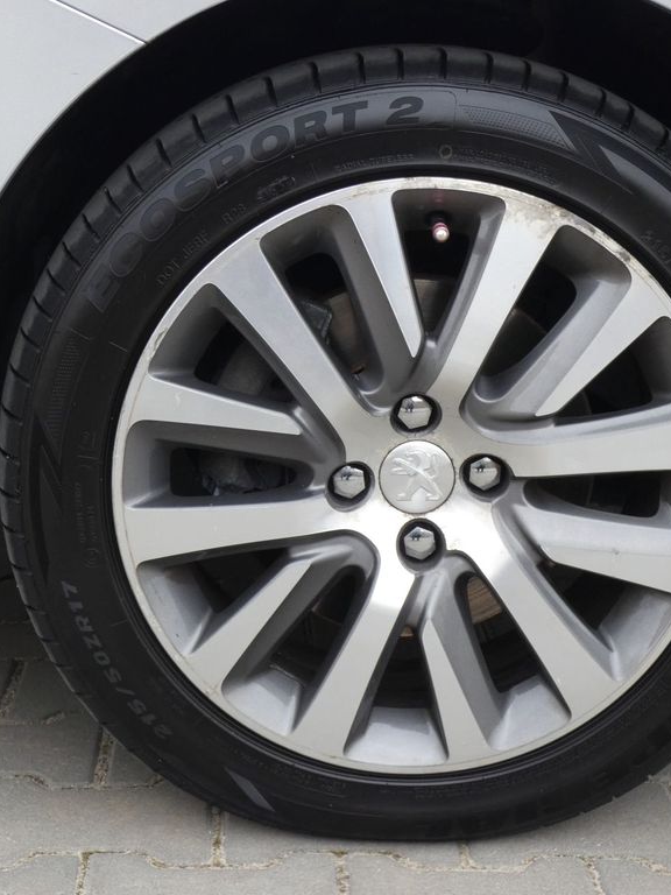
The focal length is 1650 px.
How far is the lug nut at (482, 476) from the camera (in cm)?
131.3
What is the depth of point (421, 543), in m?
1.31
